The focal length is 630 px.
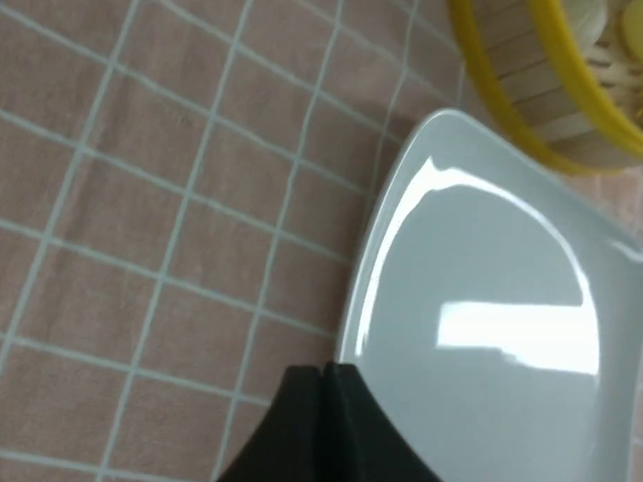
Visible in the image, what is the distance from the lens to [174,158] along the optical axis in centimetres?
26.9

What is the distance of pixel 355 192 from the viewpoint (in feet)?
1.073

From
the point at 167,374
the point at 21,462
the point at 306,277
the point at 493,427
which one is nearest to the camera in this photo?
the point at 21,462

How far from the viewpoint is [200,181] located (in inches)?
10.84

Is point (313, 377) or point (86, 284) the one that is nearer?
point (313, 377)

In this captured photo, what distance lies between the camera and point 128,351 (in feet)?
0.810

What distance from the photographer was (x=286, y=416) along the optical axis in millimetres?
94

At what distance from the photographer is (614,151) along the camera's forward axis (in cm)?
39.1

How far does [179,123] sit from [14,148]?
0.228ft

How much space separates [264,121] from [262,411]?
13.5 cm

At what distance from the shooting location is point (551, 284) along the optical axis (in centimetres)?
40.4

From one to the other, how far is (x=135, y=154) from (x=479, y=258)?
0.204m

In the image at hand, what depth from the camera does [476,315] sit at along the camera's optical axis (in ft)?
1.179

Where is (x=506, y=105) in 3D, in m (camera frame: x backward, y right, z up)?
(-0.392, 0.112, 0.082)

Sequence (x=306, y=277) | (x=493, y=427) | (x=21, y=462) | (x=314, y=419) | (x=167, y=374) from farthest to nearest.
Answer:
(x=493, y=427), (x=306, y=277), (x=167, y=374), (x=21, y=462), (x=314, y=419)

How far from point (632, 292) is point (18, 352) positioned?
1.370ft

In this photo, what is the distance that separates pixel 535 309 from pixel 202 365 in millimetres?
221

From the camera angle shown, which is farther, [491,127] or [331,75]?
[491,127]

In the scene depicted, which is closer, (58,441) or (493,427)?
(58,441)

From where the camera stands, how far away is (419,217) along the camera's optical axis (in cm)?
34.0

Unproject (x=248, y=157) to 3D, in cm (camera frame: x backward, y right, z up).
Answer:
(-29.2, -3.4, 3.9)

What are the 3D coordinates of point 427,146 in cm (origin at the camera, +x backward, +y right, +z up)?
(-33.7, 5.6, 5.0)

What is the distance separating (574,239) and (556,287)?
0.122ft
